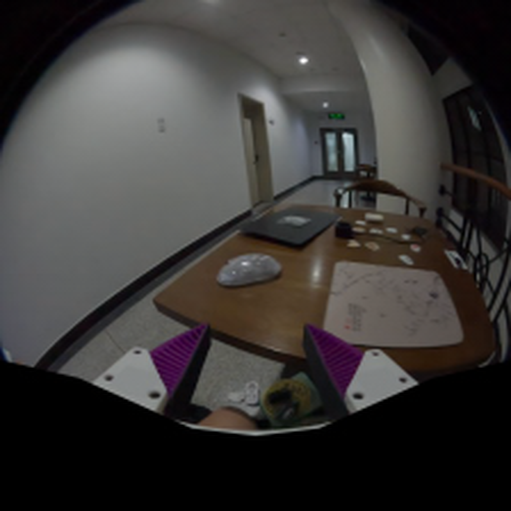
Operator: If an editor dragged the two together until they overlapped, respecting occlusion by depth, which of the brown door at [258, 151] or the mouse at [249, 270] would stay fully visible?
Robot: the mouse
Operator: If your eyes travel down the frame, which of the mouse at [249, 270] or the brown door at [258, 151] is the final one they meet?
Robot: the mouse
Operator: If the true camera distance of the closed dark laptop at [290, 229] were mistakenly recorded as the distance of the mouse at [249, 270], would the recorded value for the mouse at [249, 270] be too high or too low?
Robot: too high
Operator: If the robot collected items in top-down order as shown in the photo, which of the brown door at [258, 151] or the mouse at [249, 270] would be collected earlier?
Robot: the brown door
